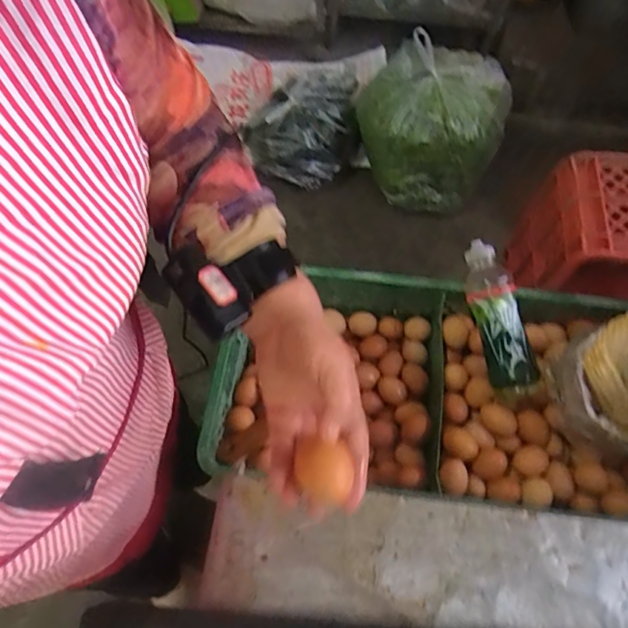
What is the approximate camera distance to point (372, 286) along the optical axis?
771 mm

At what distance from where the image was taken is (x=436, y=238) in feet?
4.609

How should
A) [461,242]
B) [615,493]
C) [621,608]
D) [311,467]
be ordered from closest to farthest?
[311,467]
[621,608]
[615,493]
[461,242]

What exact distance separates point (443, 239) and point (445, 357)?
0.713 meters

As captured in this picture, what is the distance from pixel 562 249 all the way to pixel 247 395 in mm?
546

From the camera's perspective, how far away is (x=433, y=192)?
1.409m

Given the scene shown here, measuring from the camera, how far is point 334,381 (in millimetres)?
330

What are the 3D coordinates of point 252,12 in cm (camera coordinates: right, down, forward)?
(-19.1, -94.2, 150.5)

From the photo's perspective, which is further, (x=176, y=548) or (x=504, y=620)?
(x=176, y=548)

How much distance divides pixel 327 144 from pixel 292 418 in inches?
45.05

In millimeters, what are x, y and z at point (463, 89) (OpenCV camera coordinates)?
(383, -576, 1237)

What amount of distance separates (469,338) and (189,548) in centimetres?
78.3

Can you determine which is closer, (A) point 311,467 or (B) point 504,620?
(A) point 311,467

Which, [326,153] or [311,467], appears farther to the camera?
[326,153]

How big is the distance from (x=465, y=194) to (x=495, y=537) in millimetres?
1090

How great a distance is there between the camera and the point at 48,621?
110.0 cm

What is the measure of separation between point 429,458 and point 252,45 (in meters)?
1.448

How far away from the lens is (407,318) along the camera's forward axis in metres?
0.833

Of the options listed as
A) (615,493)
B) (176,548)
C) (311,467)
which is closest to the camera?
(311,467)

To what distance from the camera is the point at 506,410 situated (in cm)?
69.9

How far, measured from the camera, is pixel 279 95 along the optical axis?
4.815 feet

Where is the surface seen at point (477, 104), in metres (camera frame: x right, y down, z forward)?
(0.428, -0.548, 1.264)

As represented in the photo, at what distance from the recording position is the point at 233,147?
0.368 meters
